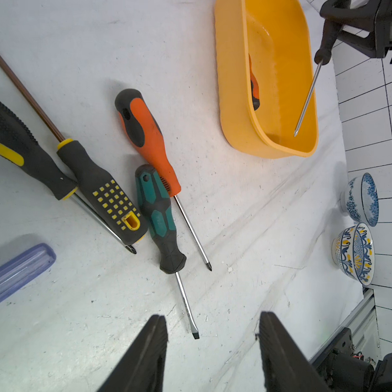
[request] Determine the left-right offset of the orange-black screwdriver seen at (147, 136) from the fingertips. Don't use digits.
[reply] left: two inches
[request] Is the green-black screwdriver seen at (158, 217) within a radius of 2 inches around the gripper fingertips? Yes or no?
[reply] no
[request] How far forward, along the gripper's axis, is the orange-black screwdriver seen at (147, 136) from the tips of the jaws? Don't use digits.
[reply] five inches
